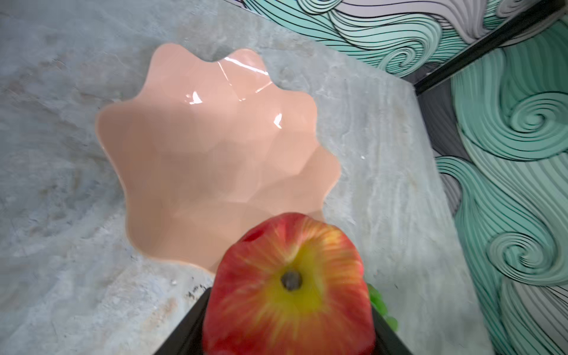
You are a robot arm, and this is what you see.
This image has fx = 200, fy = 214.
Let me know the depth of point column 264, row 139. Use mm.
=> Approx. 290 mm.
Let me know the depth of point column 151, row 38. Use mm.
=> Approx. 264 mm.
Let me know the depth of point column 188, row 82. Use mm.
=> Approx. 224 mm.
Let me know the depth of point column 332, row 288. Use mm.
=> Approx. 67 mm.
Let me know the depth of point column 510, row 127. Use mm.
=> Approx. 497 mm.
